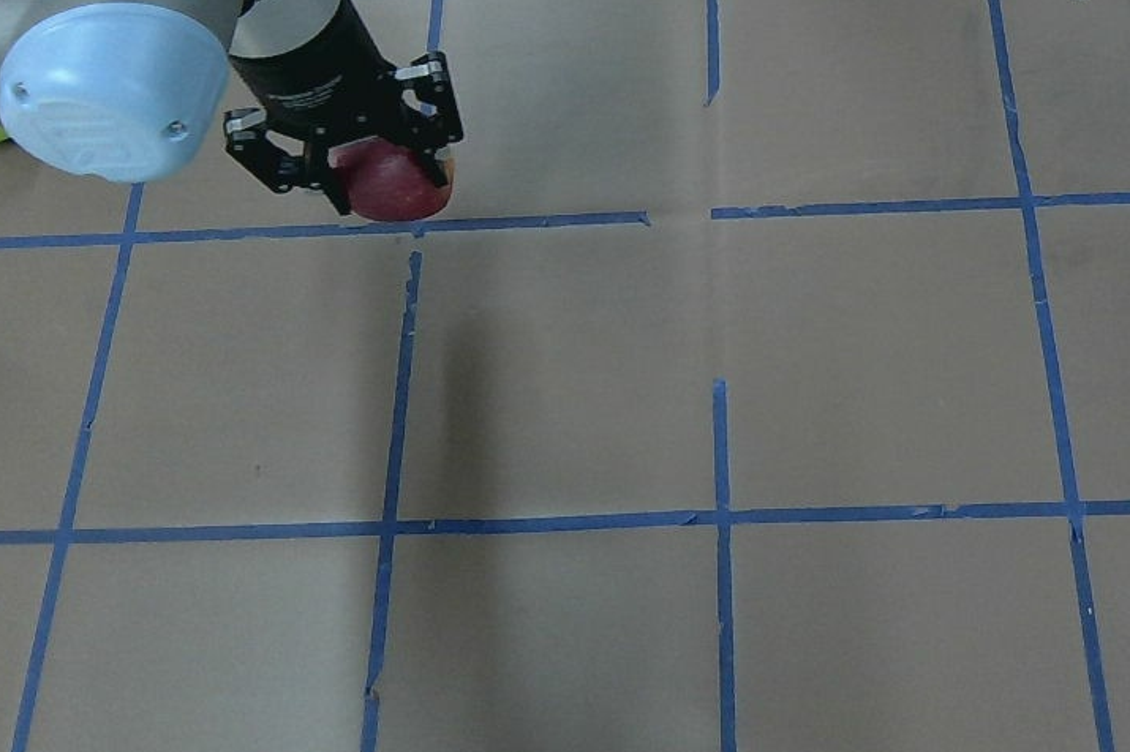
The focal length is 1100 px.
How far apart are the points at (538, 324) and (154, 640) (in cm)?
34.4
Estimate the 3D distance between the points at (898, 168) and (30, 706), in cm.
73.9
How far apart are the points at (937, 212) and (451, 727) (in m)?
0.515
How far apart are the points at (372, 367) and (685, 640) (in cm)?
31.3
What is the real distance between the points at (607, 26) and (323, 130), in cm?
35.6
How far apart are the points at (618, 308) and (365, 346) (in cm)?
19.9
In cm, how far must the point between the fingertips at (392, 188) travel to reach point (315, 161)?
7.7
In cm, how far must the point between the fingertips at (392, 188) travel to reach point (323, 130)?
10.1
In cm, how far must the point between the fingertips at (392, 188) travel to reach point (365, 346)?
16.6
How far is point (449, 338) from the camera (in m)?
0.855
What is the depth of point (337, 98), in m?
0.619
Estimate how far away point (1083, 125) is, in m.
0.899
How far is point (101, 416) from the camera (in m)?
0.840
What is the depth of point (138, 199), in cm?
91.8
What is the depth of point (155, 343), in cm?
86.8
